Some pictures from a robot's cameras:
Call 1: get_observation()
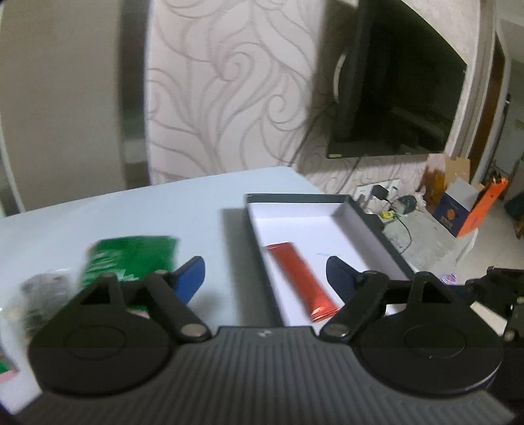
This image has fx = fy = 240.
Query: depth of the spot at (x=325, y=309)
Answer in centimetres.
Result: About 22.3 cm.
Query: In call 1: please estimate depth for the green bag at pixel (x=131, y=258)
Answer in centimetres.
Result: About 17.7 cm.
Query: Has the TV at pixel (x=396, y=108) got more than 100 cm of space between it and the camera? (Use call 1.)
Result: No.
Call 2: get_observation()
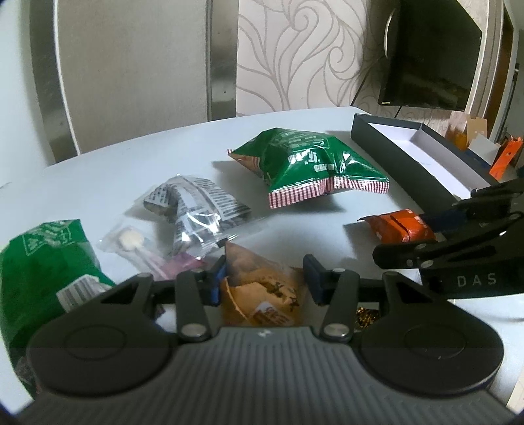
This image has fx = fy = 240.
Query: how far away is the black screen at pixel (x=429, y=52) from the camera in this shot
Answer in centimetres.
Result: About 57.9 cm.
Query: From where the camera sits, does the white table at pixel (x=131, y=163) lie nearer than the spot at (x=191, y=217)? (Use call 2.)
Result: No.
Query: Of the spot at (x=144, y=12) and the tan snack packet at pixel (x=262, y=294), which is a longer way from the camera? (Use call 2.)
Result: The spot at (x=144, y=12).
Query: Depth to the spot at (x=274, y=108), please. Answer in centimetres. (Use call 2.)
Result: About 57.0 cm.
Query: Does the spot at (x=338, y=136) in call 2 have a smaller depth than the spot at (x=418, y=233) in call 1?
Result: Yes.
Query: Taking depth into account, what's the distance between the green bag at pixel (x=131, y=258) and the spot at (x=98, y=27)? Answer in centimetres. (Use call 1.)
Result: About 38.7 cm.
